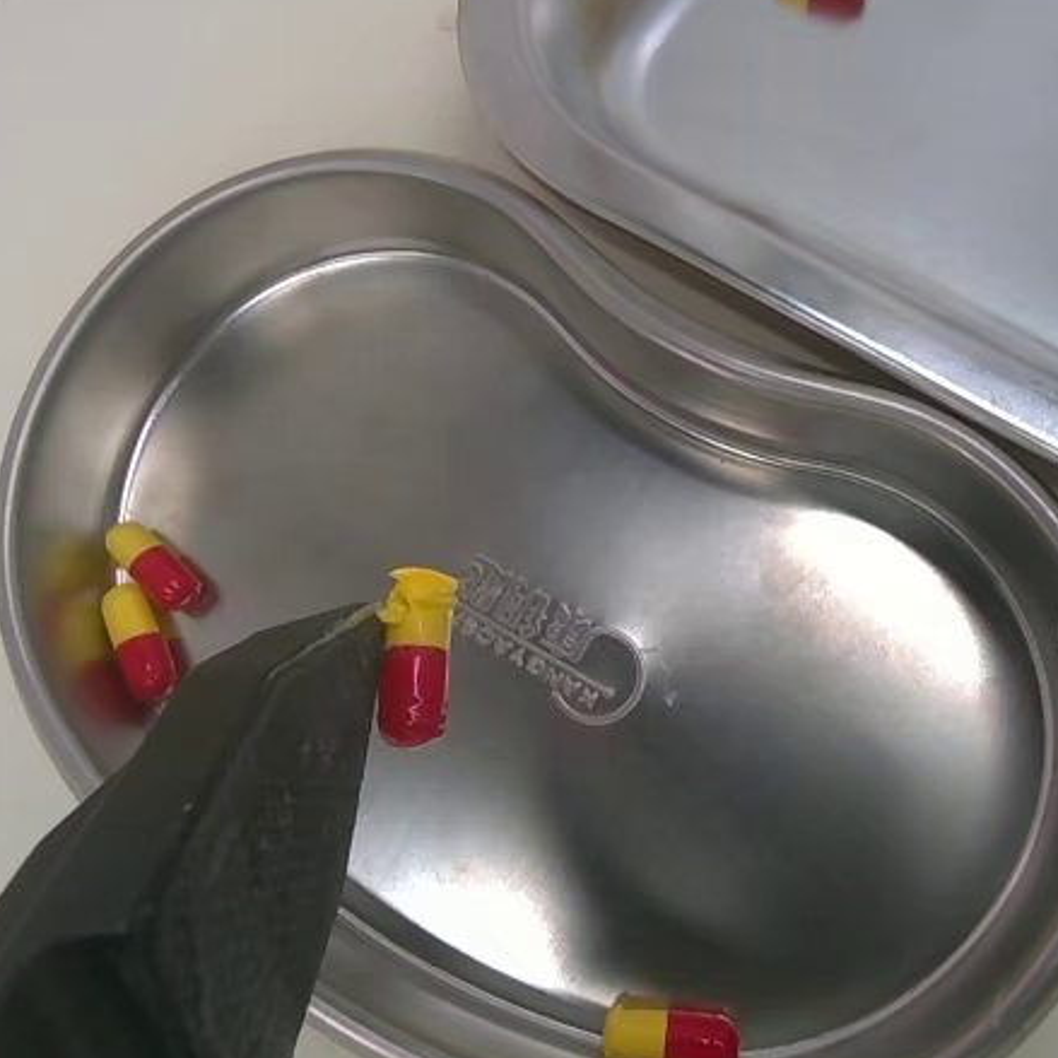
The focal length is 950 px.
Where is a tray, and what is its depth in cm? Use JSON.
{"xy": [765, 762], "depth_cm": 14.8}
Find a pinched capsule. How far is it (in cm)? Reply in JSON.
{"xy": [651, 1032], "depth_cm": 13.2}
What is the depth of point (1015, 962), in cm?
12.4
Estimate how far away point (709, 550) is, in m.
0.159
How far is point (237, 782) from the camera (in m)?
0.064
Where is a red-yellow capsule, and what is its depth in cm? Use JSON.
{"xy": [148, 666], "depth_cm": 15.1}
